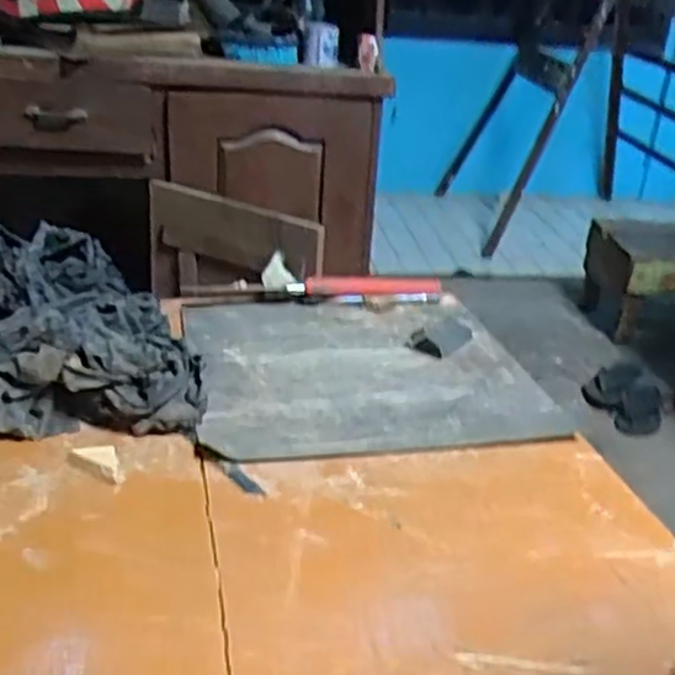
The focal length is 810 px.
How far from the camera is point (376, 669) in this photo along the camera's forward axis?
340mm

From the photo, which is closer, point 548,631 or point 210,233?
point 548,631

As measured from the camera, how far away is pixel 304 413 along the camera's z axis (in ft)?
1.722

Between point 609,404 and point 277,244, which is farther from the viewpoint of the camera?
point 609,404

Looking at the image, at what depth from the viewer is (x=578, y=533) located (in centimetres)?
43.5

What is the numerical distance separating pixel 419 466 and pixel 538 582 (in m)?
0.106

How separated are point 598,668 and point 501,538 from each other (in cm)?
9.1

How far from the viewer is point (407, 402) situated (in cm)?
54.5

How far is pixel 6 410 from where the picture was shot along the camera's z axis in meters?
0.465

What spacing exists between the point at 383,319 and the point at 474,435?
178 mm

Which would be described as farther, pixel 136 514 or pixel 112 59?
pixel 112 59

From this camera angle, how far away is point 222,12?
4.136 ft

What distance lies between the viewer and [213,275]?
4.147 ft

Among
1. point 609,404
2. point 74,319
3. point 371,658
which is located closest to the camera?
point 371,658

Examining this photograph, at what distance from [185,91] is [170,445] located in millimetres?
843

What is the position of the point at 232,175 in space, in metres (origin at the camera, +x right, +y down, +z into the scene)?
(-0.162, -0.249, 1.257)

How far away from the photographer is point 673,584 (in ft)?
1.316

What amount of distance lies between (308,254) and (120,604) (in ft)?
2.843

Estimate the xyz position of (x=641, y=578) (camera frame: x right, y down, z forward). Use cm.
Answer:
(15.5, 12.3, 40.6)

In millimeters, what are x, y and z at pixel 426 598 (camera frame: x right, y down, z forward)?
(43, 124, 382)

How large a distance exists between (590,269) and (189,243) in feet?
5.194

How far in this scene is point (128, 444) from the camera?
1.563 ft

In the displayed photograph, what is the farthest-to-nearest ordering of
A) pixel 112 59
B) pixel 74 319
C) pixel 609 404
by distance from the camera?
pixel 609 404 > pixel 112 59 > pixel 74 319
